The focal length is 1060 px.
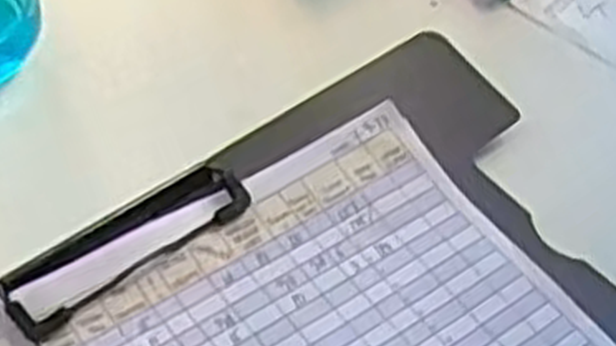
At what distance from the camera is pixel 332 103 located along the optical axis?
44.6 centimetres

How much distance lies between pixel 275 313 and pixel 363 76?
0.117 metres

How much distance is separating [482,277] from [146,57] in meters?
0.188

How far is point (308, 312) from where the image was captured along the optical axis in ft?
1.304

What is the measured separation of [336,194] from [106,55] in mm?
134

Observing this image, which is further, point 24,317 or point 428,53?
point 428,53

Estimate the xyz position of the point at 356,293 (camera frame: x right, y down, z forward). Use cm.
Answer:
(1.9, 4.6, 40.3)

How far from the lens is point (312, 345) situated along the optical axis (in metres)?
0.388

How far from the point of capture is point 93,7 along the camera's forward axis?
1.673 feet

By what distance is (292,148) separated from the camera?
1.425 feet

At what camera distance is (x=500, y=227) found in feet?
1.396

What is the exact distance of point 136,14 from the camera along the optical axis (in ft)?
1.677

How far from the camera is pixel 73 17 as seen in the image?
19.85 inches

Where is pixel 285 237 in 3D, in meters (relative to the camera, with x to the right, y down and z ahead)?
(-0.008, 0.025, 0.417)

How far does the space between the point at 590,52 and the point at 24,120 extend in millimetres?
258

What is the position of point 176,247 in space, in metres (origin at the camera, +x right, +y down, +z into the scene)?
(-0.049, 0.028, 0.409)

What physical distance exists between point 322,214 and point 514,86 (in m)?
0.118

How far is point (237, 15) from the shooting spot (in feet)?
1.694

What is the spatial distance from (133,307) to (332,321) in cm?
7.2
